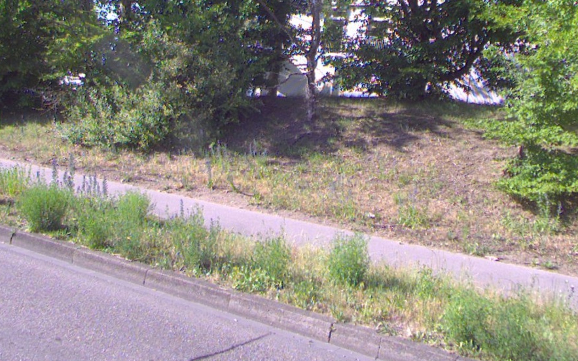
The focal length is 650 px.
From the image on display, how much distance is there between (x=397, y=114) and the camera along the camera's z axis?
47.4ft

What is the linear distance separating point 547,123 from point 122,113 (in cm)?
857

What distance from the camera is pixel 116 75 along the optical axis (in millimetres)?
15143

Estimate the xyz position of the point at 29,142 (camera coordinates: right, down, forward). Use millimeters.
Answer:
(-6055, -845, 14838)

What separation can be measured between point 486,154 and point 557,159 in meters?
1.84

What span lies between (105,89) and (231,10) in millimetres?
3931

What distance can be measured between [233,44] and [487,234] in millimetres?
7692

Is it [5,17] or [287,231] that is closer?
[287,231]

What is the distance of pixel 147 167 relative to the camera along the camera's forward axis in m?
12.8

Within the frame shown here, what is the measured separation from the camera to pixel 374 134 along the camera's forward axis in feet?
44.5

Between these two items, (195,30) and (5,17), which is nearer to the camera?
(195,30)

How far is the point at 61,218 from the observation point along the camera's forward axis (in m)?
7.39

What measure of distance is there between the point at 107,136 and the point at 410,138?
6488 millimetres

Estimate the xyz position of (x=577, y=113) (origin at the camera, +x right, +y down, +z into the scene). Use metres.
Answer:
(4.54, -1.03, 10.31)

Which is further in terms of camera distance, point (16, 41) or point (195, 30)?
point (16, 41)

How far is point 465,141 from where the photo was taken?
12.8 m

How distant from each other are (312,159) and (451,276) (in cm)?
593

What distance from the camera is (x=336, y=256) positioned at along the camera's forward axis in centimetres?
674

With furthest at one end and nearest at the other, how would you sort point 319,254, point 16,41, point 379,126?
point 16,41
point 379,126
point 319,254

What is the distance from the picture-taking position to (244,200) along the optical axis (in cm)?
1105

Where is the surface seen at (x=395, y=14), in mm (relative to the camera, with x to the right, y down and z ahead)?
(2464, -3739, 14993)

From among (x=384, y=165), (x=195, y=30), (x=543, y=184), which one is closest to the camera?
(x=543, y=184)

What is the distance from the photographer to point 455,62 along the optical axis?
18163 mm
